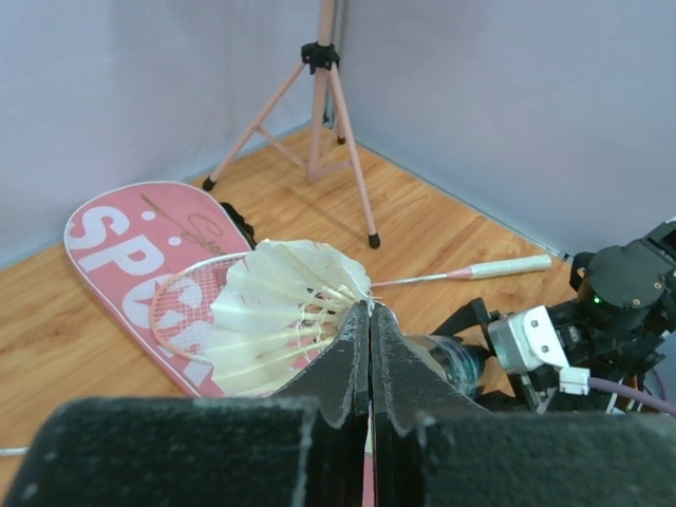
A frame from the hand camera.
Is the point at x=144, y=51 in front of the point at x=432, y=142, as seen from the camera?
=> Yes
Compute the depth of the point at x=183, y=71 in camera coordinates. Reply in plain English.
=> 78.2 centimeters from the camera.
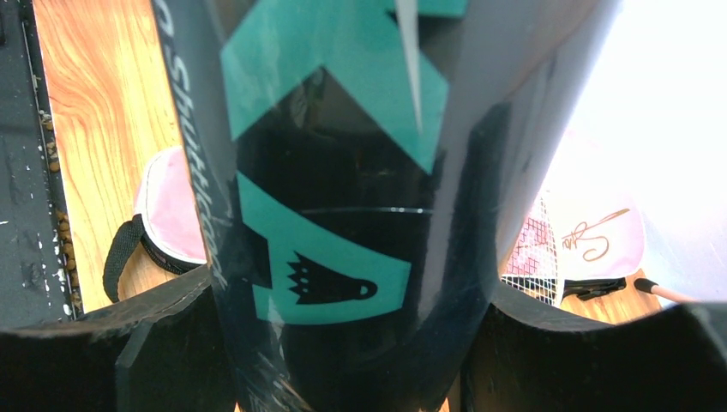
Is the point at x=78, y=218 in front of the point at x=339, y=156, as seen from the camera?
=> No
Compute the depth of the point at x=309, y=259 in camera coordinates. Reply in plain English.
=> 5.7 centimeters from the camera.
